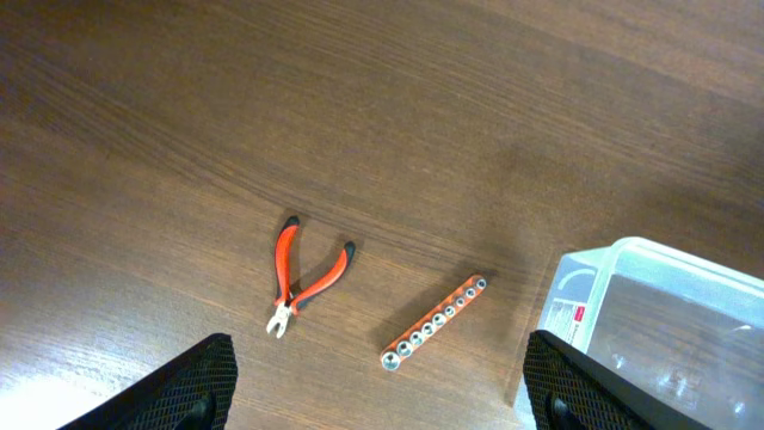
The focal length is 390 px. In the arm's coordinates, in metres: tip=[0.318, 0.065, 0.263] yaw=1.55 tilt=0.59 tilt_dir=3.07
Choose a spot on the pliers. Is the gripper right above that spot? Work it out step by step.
Pliers: at (290, 305)
Going straight down, the gripper lands at: (371, 289)
Offset right in the picture ≈ -0.075 m
Offset up in the picture ≈ -0.015 m
Picture right, in the arm's axes = (cos(yaw), sin(yaw)) = (cos(1.55), sin(1.55)) = (0.021, 1.000)
Picture up, in the arm's axes = (-sin(yaw), cos(yaw)) = (-1.000, 0.021)
Move = offset right × picture right + offset up × picture up = -0.075 × (0.021, 1.000) + (-0.015) × (-1.000, 0.021) = (0.013, -0.075) m
New position = tip + move = (0.318, 0.065) + (0.013, -0.075) = (0.331, -0.010) m
Distance to move = √(0.013² + (-0.075)²) = 0.076 m
Lined up (within 0.02 m)? 0.076 ≥ 0.02, so no
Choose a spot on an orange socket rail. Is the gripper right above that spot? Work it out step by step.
Orange socket rail: at (444, 312)
Going straight down, the gripper lands at: (371, 289)
Offset right in the picture ≈ 0.067 m
Offset up in the picture ≈ -0.021 m
Picture right, in the arm's axes = (cos(yaw), sin(yaw)) = (cos(1.55), sin(1.55)) = (0.021, 1.000)
Picture up, in the arm's axes = (-sin(yaw), cos(yaw)) = (-1.000, 0.021)
Move = offset right × picture right + offset up × picture up = 0.067 × (0.021, 1.000) + (-0.021) × (-1.000, 0.021) = (0.022, 0.067) m
New position = tip + move = (0.318, 0.065) + (0.022, 0.067) = (0.340, 0.132) m
Distance to move = √(0.022² + 0.067²) = 0.071 m
Lined up (within 0.02 m)? 0.071 ≥ 0.02, so no
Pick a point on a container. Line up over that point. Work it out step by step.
Container: at (651, 308)
Going straight down, the gripper lands at: (371, 289)
Offset right in the picture ≈ 0.273 m
Offset up in the picture ≈ -0.017 m
Picture right, in the arm's axes = (cos(yaw), sin(yaw)) = (cos(1.55), sin(1.55)) = (0.021, 1.000)
Picture up, in the arm's axes = (-sin(yaw), cos(yaw)) = (-1.000, 0.021)
Move = offset right × picture right + offset up × picture up = 0.273 × (0.021, 1.000) + (-0.017) × (-1.000, 0.021) = (0.023, 0.273) m
New position = tip + move = (0.318, 0.065) + (0.023, 0.273) = (0.341, 0.338) m
Distance to move = √(0.023² + 0.273²) = 0.274 m
Lined up before the move (within 0.02 m)? 0.274 ≥ 0.02, so no
